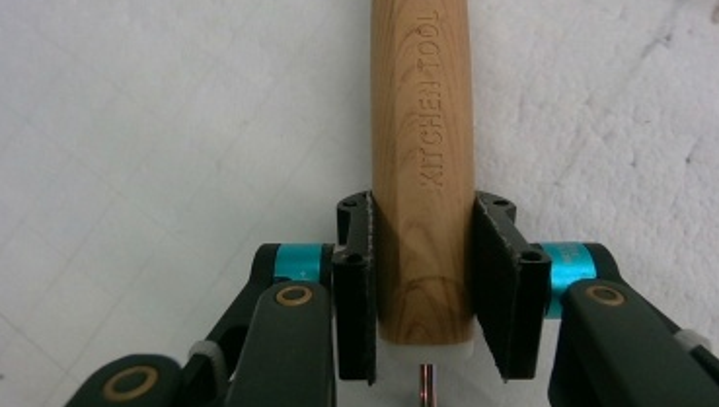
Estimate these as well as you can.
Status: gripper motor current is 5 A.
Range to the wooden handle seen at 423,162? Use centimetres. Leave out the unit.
8.7
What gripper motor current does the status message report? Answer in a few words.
It reports 5 A.
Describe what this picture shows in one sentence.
A black robotic gripper with teal parts holds a wood-look handle marked "KITCHEN TOOL" above a pale surface.
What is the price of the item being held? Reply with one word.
Unknown
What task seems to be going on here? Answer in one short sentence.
The gripper seems to be grasping a kitchen tool by its handle.
